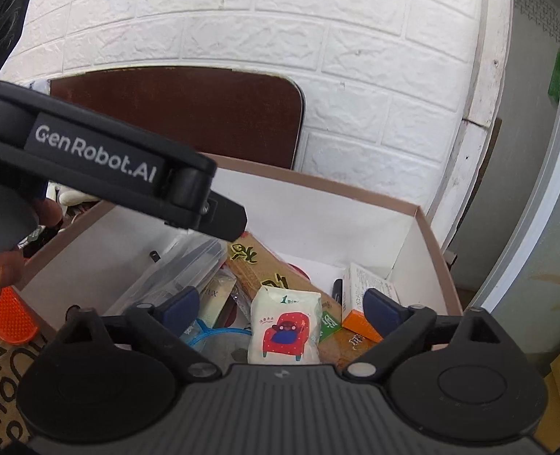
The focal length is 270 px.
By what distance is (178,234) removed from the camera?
355 millimetres

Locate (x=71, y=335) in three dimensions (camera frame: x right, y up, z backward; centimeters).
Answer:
(-6.6, -3.4, -6.2)

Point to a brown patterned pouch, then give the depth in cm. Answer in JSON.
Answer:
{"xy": [268, 269], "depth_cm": 27.2}

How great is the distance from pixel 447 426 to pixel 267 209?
1.008 ft

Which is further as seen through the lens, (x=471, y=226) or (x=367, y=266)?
(x=471, y=226)

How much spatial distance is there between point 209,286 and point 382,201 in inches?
8.20

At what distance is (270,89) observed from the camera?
274 mm

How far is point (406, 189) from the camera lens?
346 millimetres

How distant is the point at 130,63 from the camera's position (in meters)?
0.320

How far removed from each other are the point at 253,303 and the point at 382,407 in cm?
17.8

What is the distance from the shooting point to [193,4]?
0.873 ft

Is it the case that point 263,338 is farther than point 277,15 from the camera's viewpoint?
No

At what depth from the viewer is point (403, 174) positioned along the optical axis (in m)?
0.338

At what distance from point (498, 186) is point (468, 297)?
716 millimetres

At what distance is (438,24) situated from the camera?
22.6 cm

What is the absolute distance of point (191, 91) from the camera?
0.291 meters

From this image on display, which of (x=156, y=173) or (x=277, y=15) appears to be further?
(x=277, y=15)

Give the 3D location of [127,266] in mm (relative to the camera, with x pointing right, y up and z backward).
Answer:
(-159, -40, -249)

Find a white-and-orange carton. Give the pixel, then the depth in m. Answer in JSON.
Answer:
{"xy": [354, 293], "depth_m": 0.248}
